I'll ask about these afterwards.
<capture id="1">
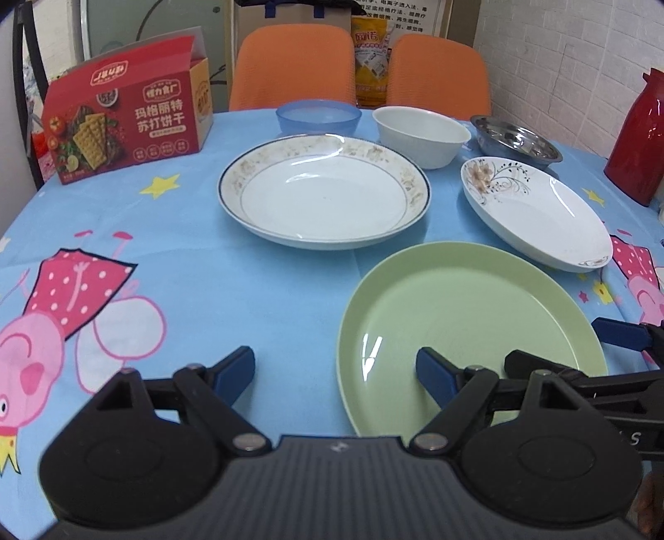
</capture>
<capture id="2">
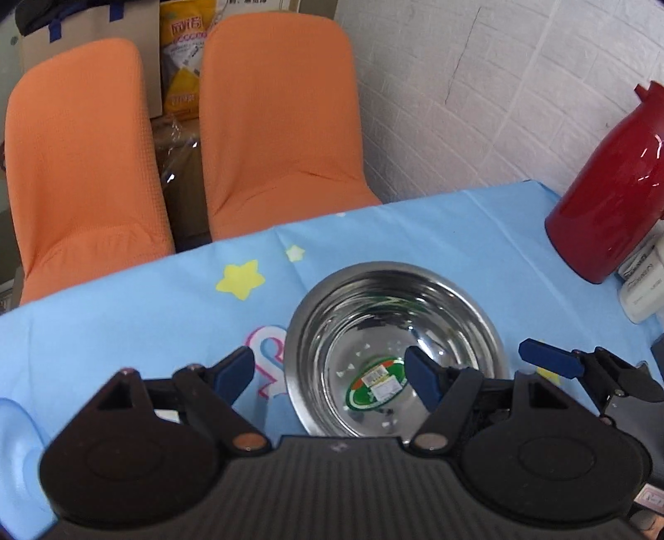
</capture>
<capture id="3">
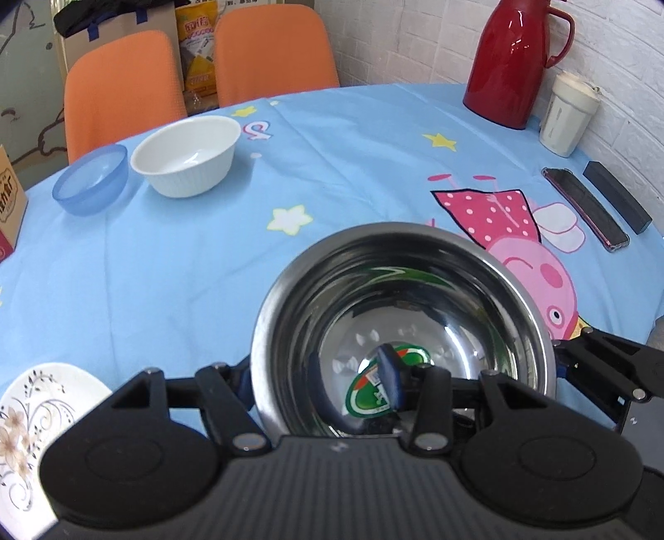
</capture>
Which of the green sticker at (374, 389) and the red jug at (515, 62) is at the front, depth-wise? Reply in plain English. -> It looks like the green sticker is nearer.
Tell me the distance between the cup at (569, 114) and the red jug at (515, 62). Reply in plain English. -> 4.9 inches or so.
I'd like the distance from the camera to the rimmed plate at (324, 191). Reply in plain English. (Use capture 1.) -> Estimated at 10.6 inches.
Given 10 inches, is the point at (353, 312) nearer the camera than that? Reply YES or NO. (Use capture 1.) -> YES
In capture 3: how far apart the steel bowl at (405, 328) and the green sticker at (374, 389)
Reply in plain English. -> My estimate is 1.5 inches.
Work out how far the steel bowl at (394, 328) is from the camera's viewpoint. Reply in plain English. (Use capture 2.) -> The steel bowl at (394, 328) sits about 7.9 inches away.
